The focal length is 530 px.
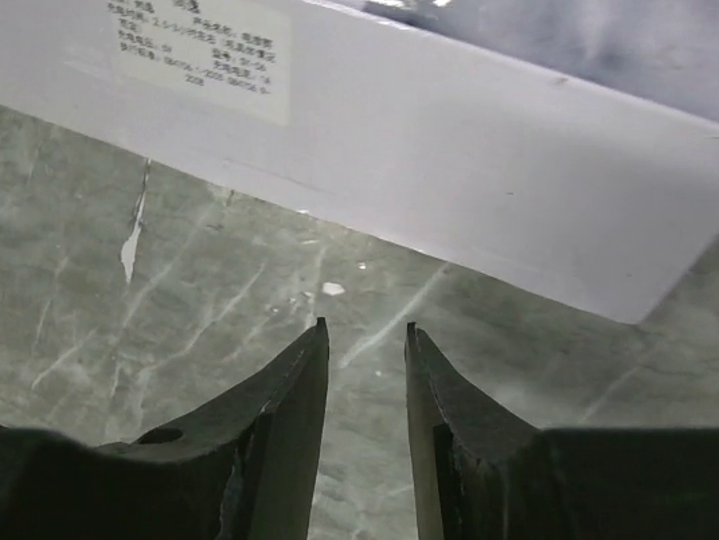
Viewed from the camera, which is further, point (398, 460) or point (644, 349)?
point (398, 460)

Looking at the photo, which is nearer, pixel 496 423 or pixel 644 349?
pixel 496 423

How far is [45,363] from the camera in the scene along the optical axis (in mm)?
250

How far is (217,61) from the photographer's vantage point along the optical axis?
5.15 inches

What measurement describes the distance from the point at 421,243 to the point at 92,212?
148 millimetres

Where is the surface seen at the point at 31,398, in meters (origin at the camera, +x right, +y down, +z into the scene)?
(-0.157, 0.062, 0.258)

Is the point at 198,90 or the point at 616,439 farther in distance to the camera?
the point at 198,90

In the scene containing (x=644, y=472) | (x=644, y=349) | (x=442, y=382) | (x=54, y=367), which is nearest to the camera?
(x=644, y=472)

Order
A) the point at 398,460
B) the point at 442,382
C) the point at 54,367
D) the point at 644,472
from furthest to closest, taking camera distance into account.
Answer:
the point at 54,367, the point at 398,460, the point at 442,382, the point at 644,472

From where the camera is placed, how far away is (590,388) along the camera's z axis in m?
0.189

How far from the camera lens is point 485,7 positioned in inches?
4.34

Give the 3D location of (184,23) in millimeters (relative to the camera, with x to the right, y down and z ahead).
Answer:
(-42, -59, 128)

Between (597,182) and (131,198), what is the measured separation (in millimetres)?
175

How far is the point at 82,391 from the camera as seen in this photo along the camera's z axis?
0.249m

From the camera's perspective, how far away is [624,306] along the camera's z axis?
0.140 metres

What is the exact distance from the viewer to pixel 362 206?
0.474 ft

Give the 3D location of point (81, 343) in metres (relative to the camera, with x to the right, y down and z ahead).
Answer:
(-0.125, 0.033, 0.241)

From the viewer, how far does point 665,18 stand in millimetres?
101

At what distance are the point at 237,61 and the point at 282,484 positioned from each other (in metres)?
0.097

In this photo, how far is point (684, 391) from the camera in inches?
7.13

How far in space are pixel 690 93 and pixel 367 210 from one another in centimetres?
7.9

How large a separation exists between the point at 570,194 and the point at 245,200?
0.124 meters
